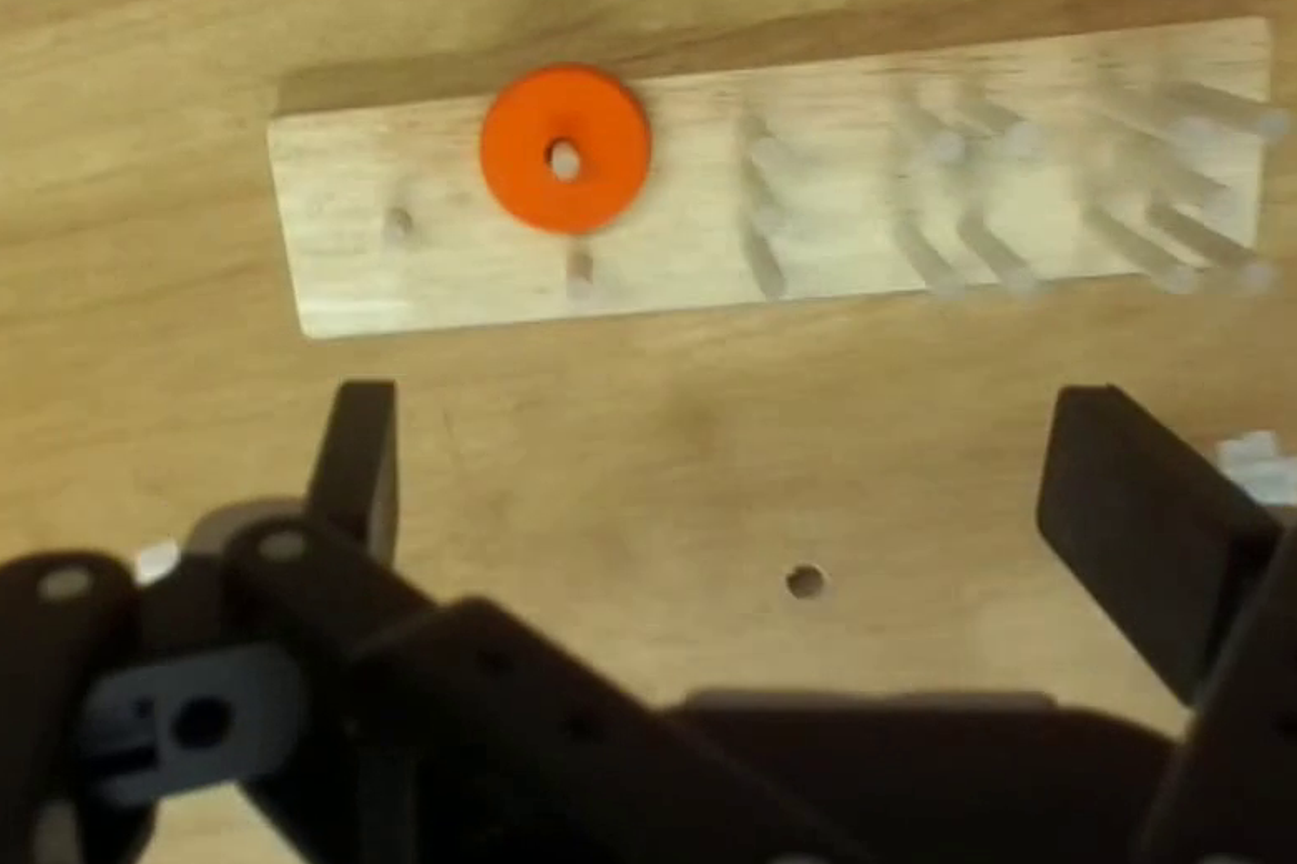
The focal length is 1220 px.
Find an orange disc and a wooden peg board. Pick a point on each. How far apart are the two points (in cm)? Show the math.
Orange disc: at (593, 203), depth ~ 26.4 cm
Wooden peg board: at (347, 286), depth ~ 28.9 cm
Gap in the image plane ~ 5.9 cm
Depth gap = 28.9 - 26.4 = 2.5 cm
Distance = sqrt(gap in the image plane**2 + depth gap**2) = sqrt(5.9**2 + 2.5**2) = 6.4 cm
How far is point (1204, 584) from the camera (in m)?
0.126
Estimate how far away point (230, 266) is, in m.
0.300
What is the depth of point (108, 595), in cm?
10.6
